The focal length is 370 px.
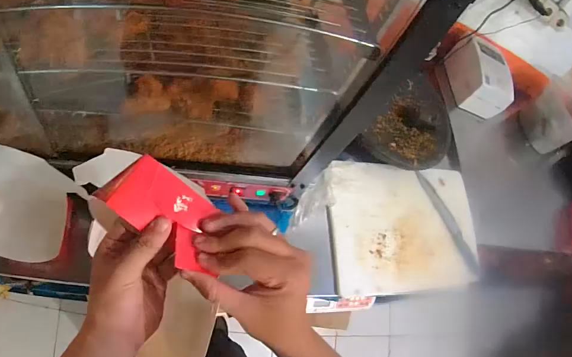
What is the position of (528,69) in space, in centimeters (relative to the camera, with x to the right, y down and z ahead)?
(91.3, -39.4, 107.2)

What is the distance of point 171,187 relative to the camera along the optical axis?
12.50 inches

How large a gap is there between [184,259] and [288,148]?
37.0cm

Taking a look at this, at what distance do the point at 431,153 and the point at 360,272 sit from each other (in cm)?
35.7

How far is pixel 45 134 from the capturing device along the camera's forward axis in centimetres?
51.3

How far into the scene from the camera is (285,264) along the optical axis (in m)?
0.294

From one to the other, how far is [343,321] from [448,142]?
73.8 centimetres

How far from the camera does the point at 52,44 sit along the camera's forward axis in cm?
38.1

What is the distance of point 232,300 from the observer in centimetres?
28.9

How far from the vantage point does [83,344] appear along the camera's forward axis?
26.8 cm

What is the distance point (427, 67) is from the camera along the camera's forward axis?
101.4cm

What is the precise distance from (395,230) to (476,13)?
30.88 inches

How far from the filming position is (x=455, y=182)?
95.4cm

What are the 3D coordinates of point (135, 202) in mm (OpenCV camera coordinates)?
(-132, 21, 302)

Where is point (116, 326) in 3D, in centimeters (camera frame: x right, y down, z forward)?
(-14.2, 12.9, 27.3)

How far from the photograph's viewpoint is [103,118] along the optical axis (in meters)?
0.576
